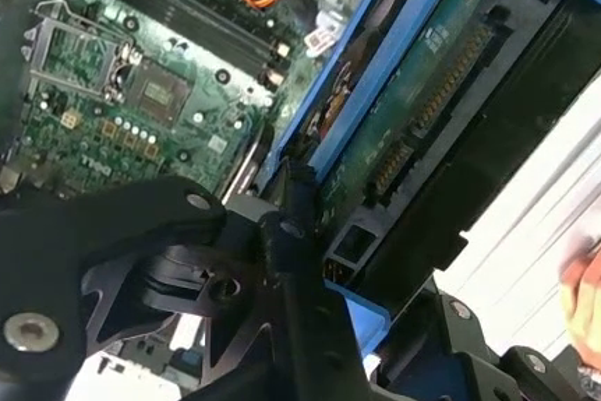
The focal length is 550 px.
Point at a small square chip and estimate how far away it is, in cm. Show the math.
Position in the image: (158, 92)
Edge pixels: (134, 79), (183, 107)
Apparent size = sqrt((183 - 134)^2 + (107 - 79)^2) = 56 px
Real size ≈ 4.1 cm
Distance from the camera = focal length * real size / apparent size = 550 * 4.1 / 56 = 40.3 cm
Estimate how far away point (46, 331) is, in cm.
7.0
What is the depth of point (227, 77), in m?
0.415
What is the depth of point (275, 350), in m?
0.088
